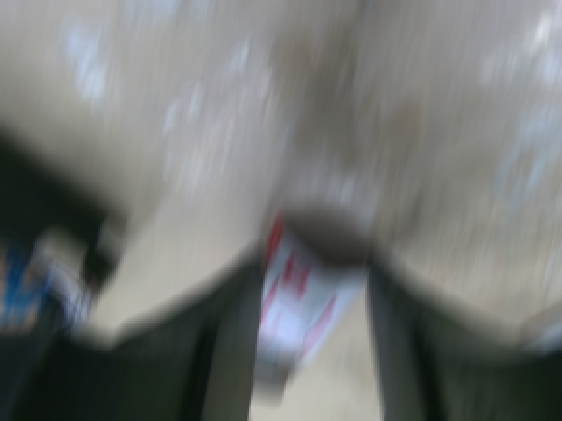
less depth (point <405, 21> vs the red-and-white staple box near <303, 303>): Point <405, 21>.
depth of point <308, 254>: 14.0 centimetres.
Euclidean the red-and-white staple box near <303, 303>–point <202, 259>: 4.8 centimetres.
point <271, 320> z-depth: 15.7 centimetres.
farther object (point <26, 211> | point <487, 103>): Point <26, 211>.
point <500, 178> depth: 11.4 centimetres.
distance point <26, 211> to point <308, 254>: 9.5 centimetres.
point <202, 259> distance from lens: 16.7 centimetres.
